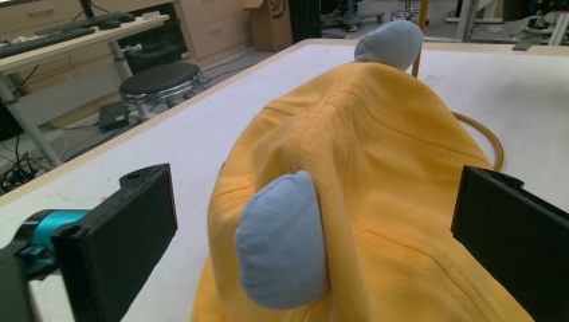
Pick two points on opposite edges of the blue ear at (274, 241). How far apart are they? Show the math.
True span ≈ 2.7 cm
Edge pixels: (235, 247), (322, 236)
Span in the image = √((322 - 235)² + (247 - 236)²) = 88 px
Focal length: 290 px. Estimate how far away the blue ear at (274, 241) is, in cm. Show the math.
Distance = focal length × true span / span in the image = 290 × 2.7 / 88 = 8.9 cm
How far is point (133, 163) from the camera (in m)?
0.33
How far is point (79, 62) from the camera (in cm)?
202.5
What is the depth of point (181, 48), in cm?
267.0
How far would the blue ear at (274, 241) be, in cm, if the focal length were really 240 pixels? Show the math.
Distance = focal length × true span / span in the image = 240 × 2.7 / 88 = 7.4 cm
